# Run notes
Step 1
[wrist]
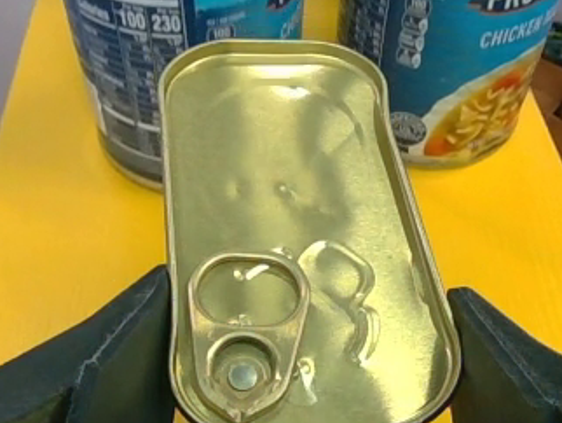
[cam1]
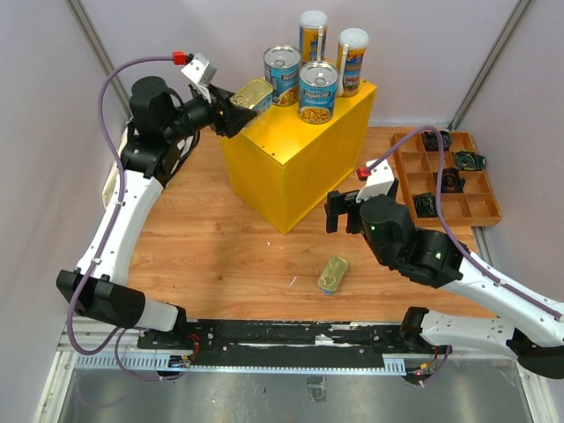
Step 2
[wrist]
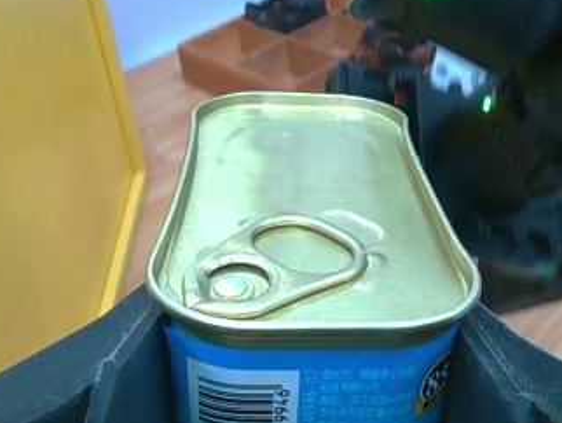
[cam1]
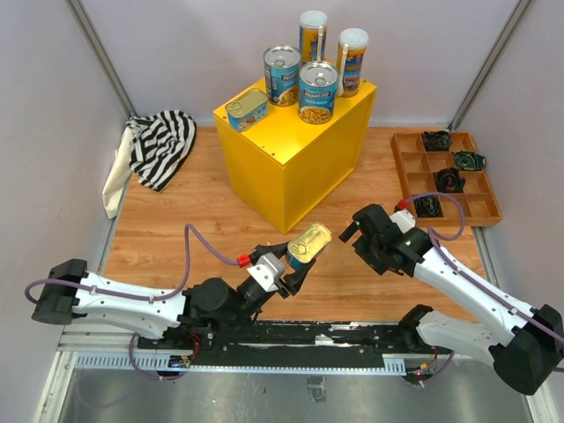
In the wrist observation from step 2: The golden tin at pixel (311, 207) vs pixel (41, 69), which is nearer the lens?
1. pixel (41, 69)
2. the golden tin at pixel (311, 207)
2. the golden tin at pixel (311, 207)

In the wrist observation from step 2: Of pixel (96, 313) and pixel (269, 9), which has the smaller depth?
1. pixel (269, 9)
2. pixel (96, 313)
2. pixel (96, 313)

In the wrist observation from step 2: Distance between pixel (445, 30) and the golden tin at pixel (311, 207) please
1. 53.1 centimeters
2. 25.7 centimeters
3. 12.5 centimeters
3. 12.5 centimeters

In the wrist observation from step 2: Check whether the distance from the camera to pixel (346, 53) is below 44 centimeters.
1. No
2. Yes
1. No

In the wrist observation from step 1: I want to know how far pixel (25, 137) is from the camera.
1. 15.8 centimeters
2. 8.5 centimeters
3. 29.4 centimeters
3. 29.4 centimeters

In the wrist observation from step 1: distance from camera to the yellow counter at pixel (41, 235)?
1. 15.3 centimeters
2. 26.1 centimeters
2. 26.1 centimeters

